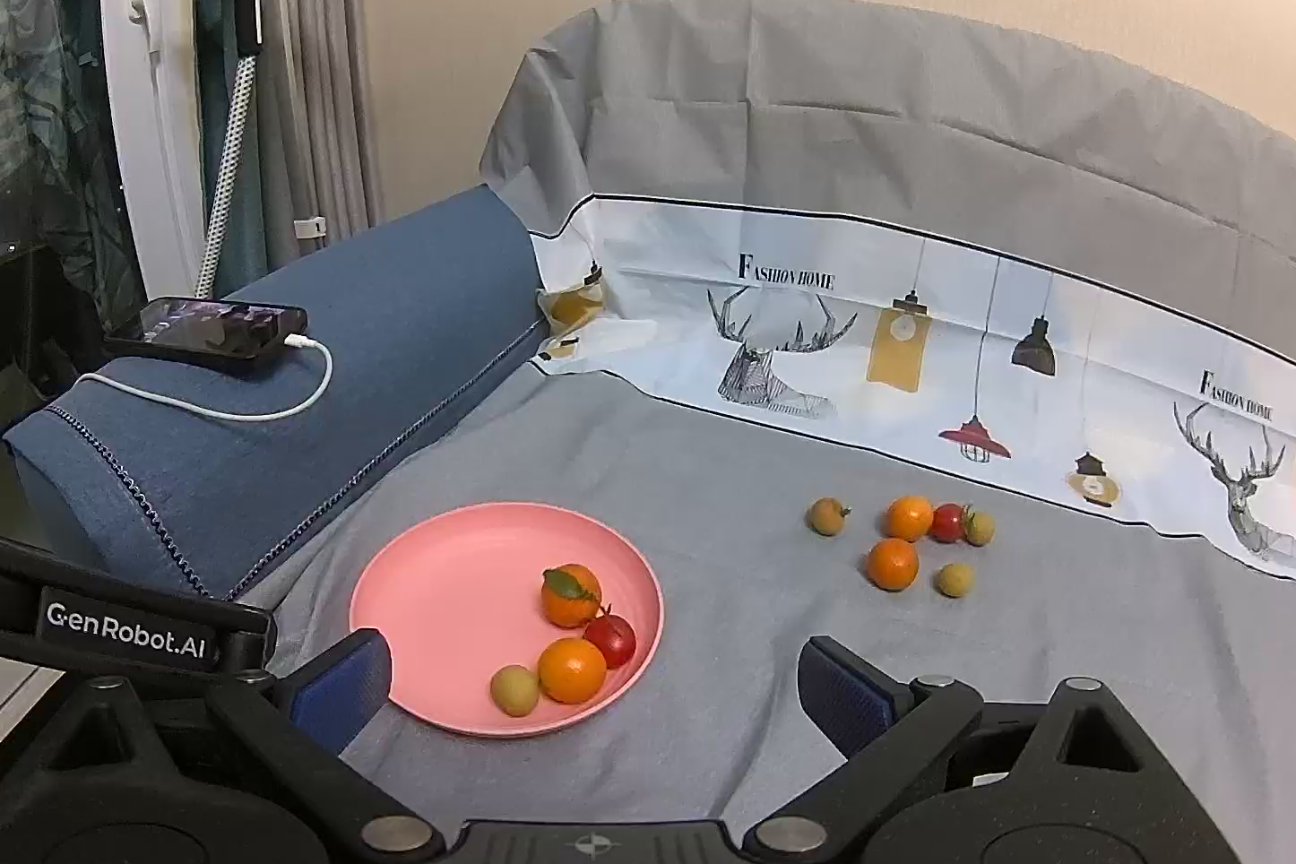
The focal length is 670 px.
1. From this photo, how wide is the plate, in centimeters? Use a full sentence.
Measured across, the plate comes to 19.6 centimeters.
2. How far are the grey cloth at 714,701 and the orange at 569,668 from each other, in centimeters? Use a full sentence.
The 3D distance between the grey cloth at 714,701 and the orange at 569,668 comes to 9.1 centimeters.
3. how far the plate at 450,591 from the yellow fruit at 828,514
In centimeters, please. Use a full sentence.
As the crow flies, the plate at 450,591 to the yellow fruit at 828,514 is 29.1 centimeters.
